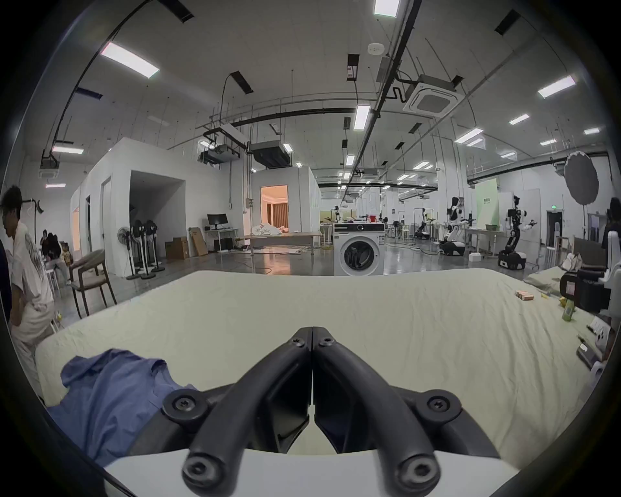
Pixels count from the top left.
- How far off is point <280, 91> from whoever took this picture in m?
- Looking through the camera, point <280, 91> is about 4.35m away.
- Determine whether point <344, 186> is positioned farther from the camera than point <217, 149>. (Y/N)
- Y.
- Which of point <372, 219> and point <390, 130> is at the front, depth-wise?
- For point <372, 219> versus point <390, 130>, closer to the camera is point <372, 219>.
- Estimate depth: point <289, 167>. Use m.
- In this image, the depth of point <289, 167> is roughly 6.78m.
